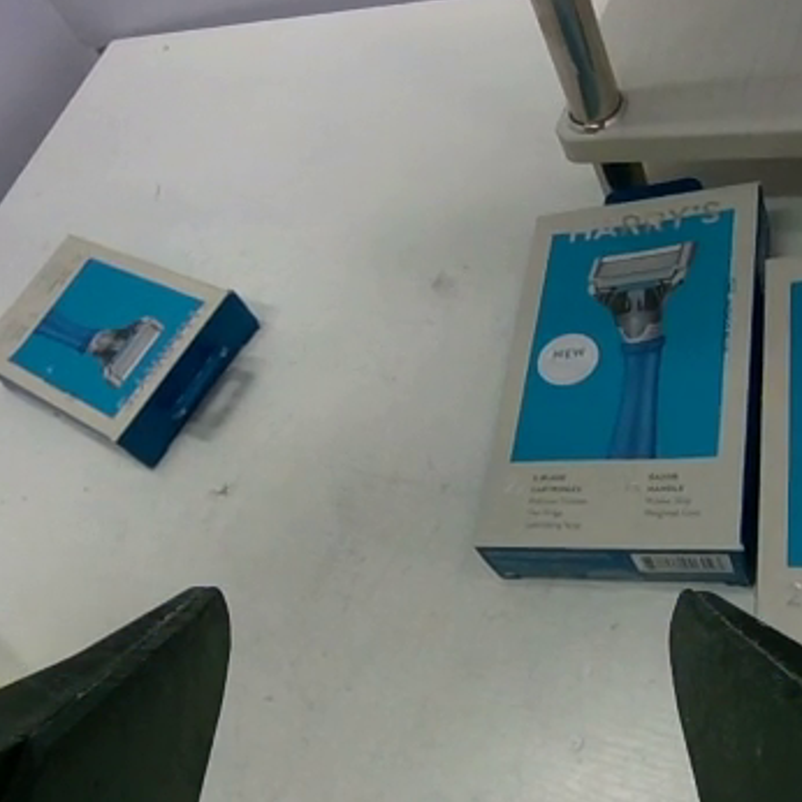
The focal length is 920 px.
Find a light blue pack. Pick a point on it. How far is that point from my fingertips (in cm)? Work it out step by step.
Where the fingertips would meet: pixel (431, 594), depth ≈ 14.9 cm
Light blue pack: pixel (626, 448), depth ≈ 38.4 cm
Forward = object depth − fingertip depth = 38.4 − 14.9 = 23.5 cm
Right of the fingertips ≈ 7.7 cm
Down from the fingertips ≈ -3.2 cm
Total distance = √(forward² + right² + down²) = √(23.5² + 7.7² + (-3.2)²) = 24.9 cm
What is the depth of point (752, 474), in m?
0.364
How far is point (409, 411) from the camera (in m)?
0.489
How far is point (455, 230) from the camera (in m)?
0.542
